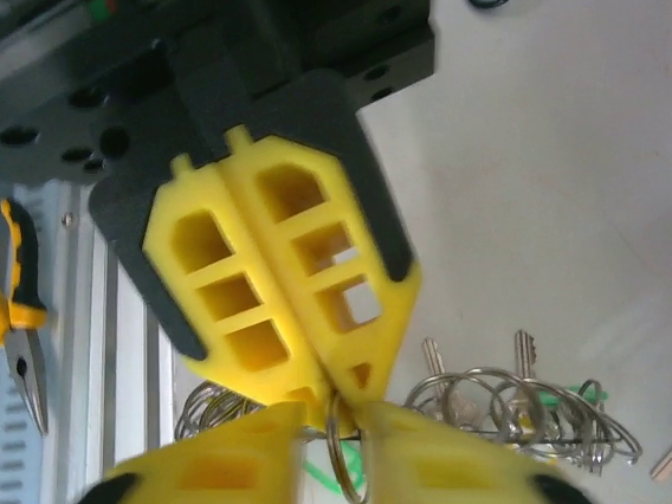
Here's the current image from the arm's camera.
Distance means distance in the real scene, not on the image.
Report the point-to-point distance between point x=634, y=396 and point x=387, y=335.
roughly 18.5 cm
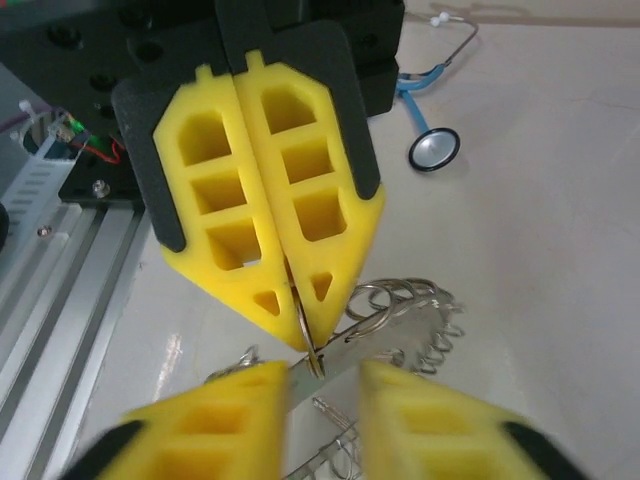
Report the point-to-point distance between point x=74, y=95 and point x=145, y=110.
roughly 3.2 cm
